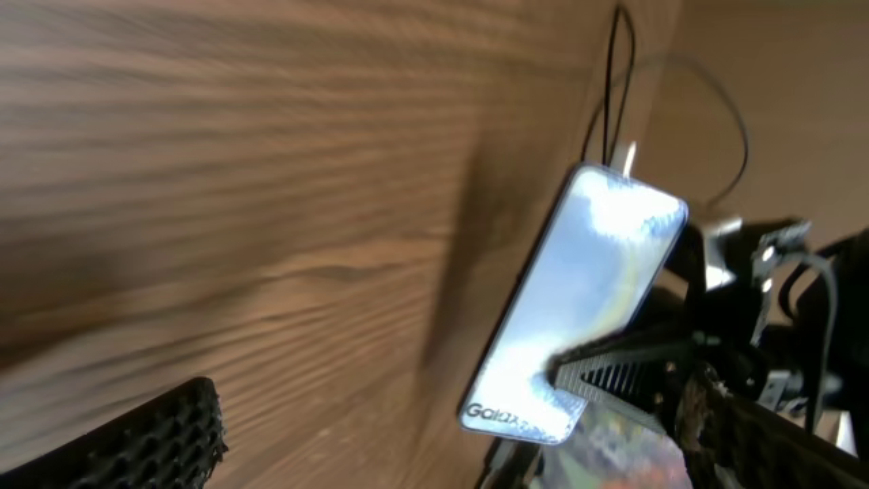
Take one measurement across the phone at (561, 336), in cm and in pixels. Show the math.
Real size ≈ 16.2 cm
Opposite edges: (513, 438), (635, 180)
Size in pixels = sqrt((635 - 513)^2 + (438 - 180)^2) = 285 px
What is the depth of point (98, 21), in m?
0.082
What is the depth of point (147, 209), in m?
0.099
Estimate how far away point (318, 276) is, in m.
0.156
